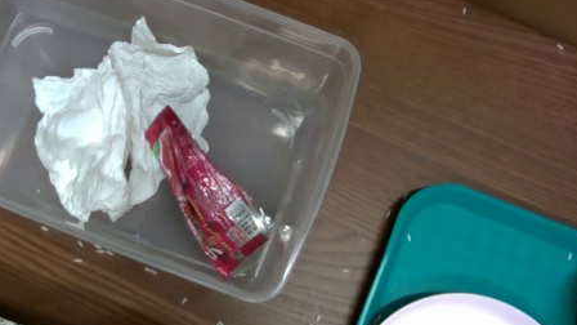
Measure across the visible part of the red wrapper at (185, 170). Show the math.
Real size ≈ 13.2 cm
Opposite edges: (151, 124), (249, 255)
Apparent size = √((249 − 151)² + (255 − 124)²) = 164 px
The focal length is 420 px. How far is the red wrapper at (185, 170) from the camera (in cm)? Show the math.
Distance = focal length × real size / apparent size = 420 × 13.2 / 164 = 33.8 cm
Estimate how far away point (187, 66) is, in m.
0.348
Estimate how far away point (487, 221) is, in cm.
36.5
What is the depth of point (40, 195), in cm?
36.4
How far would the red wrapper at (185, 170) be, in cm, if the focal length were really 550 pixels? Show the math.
Distance = focal length × real size / apparent size = 550 × 13.2 / 164 = 44.3 cm
